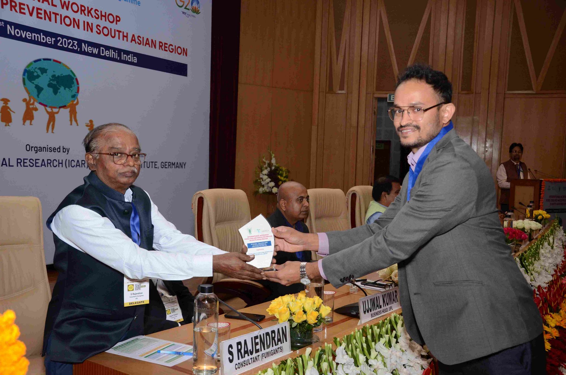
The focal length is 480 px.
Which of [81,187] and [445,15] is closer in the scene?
[81,187]

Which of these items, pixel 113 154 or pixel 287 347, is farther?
pixel 113 154

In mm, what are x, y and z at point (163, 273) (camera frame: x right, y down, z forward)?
(-471, 339, 1915)

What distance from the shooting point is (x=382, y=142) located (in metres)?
10.3

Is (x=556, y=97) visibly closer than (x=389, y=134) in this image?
Yes

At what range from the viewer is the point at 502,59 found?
8.57 meters

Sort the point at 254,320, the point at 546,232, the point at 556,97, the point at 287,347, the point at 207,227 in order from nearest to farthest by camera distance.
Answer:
the point at 287,347 → the point at 254,320 → the point at 207,227 → the point at 546,232 → the point at 556,97

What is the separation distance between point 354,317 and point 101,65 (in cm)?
451

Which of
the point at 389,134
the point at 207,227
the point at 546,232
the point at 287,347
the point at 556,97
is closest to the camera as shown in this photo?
the point at 287,347

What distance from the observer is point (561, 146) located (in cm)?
847

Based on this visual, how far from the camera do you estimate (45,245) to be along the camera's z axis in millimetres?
4930

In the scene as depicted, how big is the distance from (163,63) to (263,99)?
2.55 metres

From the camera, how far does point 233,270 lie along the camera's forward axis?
2.04 m

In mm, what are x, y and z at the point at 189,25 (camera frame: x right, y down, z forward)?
(-1264, -2193, 6539)

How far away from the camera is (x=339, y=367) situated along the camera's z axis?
1281 mm

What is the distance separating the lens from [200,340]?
1.45 meters

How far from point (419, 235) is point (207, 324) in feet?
2.35

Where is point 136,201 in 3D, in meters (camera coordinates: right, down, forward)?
(-0.65, 0.06, 2.14)

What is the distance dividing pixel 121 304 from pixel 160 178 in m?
4.46

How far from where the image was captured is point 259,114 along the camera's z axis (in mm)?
8383

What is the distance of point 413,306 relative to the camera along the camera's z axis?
1449 mm

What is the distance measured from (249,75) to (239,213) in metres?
5.01

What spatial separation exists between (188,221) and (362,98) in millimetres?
4341
